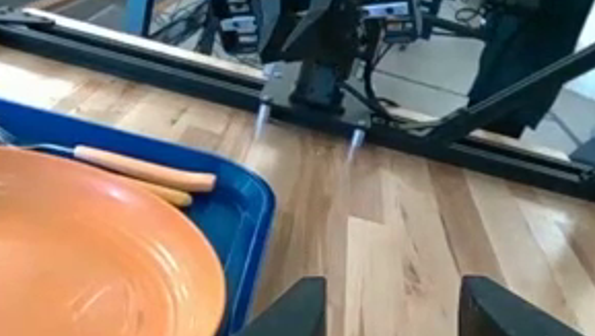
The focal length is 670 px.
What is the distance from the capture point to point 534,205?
0.711 meters

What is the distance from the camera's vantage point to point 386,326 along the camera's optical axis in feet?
1.409

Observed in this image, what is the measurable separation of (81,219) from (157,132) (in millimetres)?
220

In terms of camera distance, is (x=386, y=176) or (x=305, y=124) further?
(x=305, y=124)

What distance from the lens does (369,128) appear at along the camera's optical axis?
29.83 inches

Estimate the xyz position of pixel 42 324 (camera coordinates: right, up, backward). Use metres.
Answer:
(-0.129, -0.080, -0.344)

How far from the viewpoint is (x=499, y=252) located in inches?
22.77

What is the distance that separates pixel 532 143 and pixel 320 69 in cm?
29.9

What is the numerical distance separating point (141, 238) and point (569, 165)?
0.579 m

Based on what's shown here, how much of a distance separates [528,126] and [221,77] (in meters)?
0.386

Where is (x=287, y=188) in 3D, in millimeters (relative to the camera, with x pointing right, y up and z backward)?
(-8, -19, -591)

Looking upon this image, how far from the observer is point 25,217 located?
1.392 ft

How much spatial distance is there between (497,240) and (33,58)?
526 millimetres

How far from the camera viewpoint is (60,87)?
27.05 inches

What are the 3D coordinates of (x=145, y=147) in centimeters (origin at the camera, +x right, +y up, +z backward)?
(-12.4, 1.6, -55.6)

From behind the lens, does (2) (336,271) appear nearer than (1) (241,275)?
No

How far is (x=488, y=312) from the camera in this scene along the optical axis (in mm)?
88

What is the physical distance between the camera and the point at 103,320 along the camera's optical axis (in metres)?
0.358

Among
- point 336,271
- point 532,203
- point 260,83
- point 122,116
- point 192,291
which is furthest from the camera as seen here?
point 260,83

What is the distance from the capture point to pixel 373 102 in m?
0.772

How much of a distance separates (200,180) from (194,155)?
0.115 ft

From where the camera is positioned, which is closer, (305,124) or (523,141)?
(305,124)

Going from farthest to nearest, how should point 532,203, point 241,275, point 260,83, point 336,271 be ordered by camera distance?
point 260,83
point 532,203
point 336,271
point 241,275
